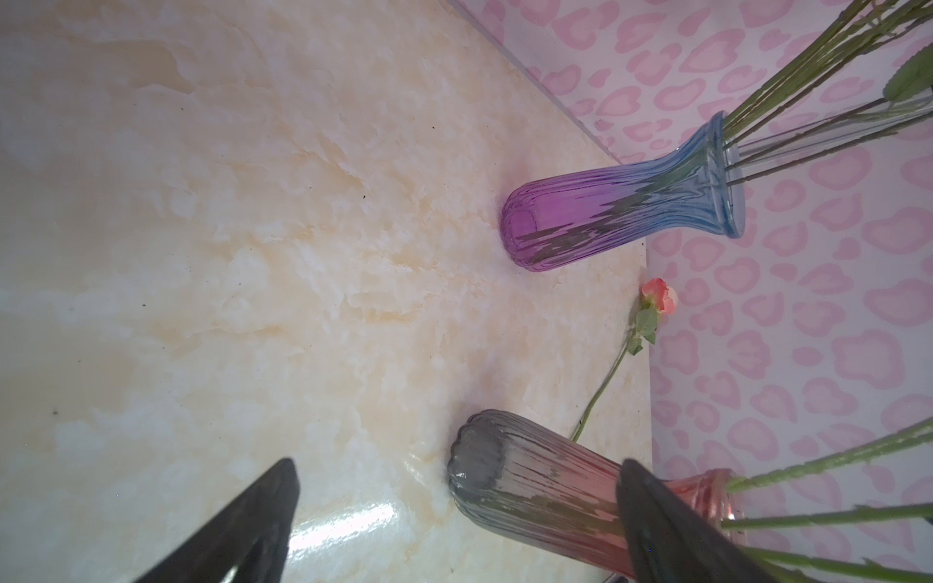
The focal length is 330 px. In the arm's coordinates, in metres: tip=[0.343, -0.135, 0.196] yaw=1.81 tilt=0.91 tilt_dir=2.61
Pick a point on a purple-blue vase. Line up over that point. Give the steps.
Purple-blue vase: at (575, 215)
Where the gripper would land: (273, 398)
Gap right in the picture ~ 0.260 m
Gap up in the picture ~ 0.160 m
Picture right, in the arm's axes = (cos(yaw), sin(yaw)) = (cos(1.81), sin(1.81)) = (-0.237, 0.972)
Picture up, in the arm's axes = (-sin(yaw), cos(yaw)) = (-0.972, -0.237)
Move = gap right * picture right + gap up * picture up = 0.260 * (-0.237, 0.972) + 0.160 * (-0.972, -0.237) = (-0.217, 0.215) m
Target = tip + move = (0.343, -0.135) + (-0.217, 0.215) = (0.126, 0.080) m
Length of the move = sqrt((-0.217)**2 + 0.215**2) = 0.305 m
Lined up before the move (within 0.02 m)? 0.305 >= 0.02, so no
